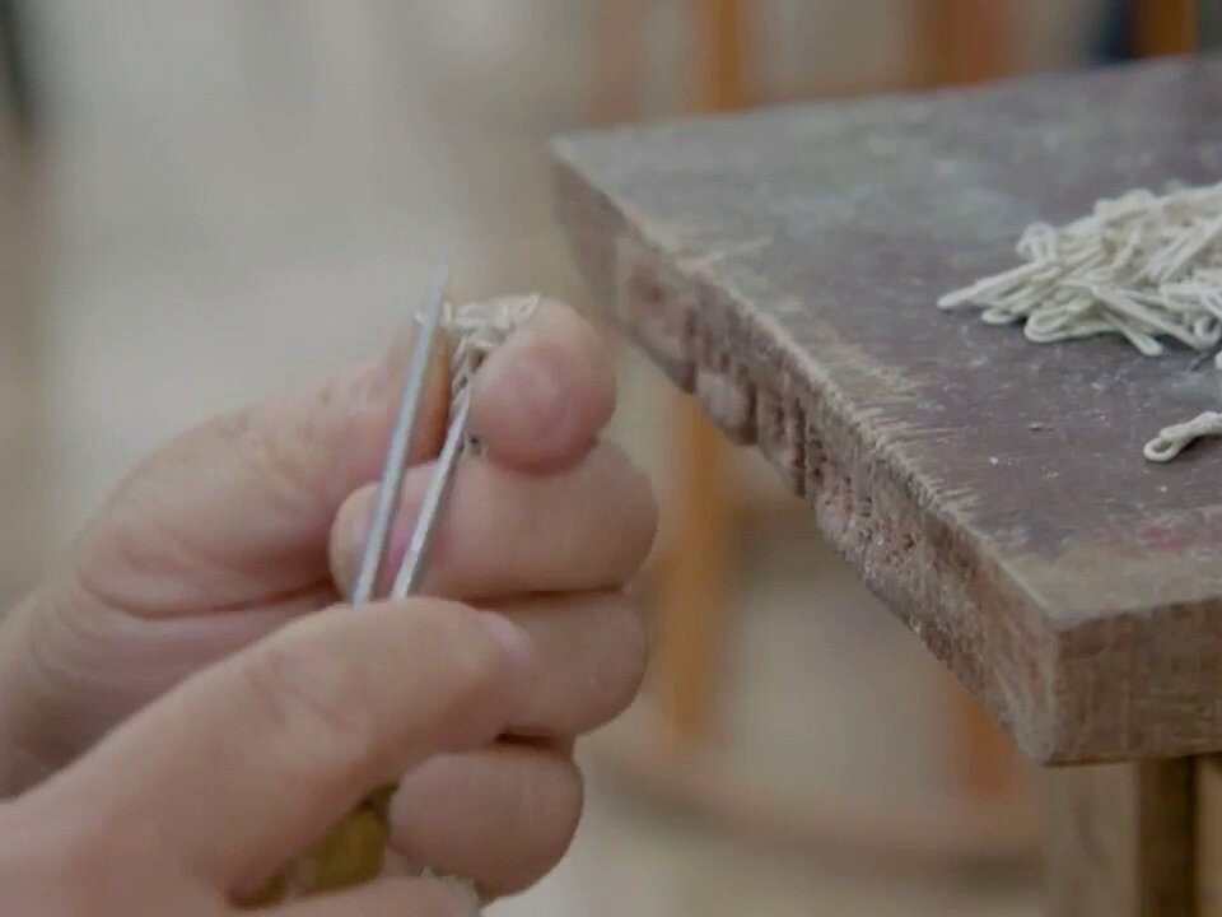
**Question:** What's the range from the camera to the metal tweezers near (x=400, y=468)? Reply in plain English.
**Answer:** The camera is separated from the metal tweezers near (x=400, y=468) by 43.2 centimeters.

